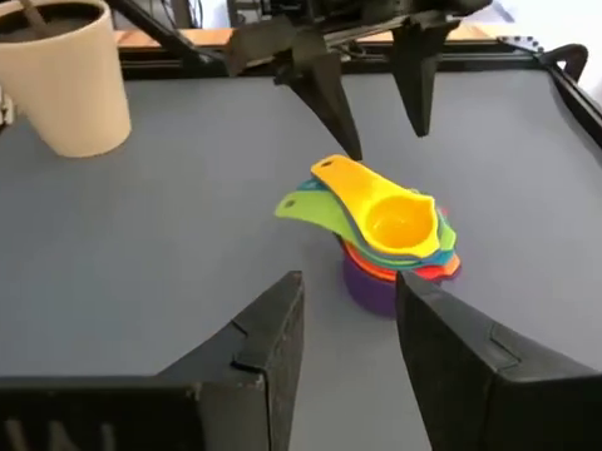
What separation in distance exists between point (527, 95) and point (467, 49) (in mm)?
128

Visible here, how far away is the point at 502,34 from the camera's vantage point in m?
0.623

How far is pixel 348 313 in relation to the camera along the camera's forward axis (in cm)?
31.4

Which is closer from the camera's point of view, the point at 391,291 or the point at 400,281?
the point at 400,281

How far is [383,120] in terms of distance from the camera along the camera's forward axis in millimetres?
502

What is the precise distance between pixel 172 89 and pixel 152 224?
0.276m

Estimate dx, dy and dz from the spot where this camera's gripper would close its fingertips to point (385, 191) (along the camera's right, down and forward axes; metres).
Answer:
(0.043, -0.043, 0.176)

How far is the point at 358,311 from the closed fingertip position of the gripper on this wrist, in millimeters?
214

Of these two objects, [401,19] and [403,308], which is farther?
[401,19]

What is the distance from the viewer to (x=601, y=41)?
2.370 m

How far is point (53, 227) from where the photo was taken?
40.4 centimetres

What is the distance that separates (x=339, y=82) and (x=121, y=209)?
10.66 inches

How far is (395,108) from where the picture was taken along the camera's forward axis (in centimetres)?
52.2

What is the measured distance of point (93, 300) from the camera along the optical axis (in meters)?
0.339

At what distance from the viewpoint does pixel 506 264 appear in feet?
1.104

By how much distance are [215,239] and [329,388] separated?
173 mm

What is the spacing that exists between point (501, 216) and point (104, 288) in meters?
0.360

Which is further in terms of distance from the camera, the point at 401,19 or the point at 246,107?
the point at 246,107

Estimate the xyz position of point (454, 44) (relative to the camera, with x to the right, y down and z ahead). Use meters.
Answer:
(0.233, -0.274, 0.604)

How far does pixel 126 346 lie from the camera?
12.11 inches

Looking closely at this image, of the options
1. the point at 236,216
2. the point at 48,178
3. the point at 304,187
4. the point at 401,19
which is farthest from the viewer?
the point at 48,178

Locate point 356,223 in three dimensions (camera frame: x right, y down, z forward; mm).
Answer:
(38, -1, 272)

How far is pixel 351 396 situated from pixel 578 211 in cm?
28.5

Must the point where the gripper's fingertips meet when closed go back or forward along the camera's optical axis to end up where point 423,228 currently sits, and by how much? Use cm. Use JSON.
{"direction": "forward", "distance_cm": 16.1}

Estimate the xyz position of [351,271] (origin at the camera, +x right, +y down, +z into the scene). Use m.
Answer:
(0.038, 0.034, 0.300)

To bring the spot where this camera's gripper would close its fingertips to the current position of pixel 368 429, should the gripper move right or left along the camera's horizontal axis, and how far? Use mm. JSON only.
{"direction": "right", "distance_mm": 26}

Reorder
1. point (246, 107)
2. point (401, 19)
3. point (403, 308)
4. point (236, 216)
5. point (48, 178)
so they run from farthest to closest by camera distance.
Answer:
point (246, 107)
point (48, 178)
point (236, 216)
point (401, 19)
point (403, 308)
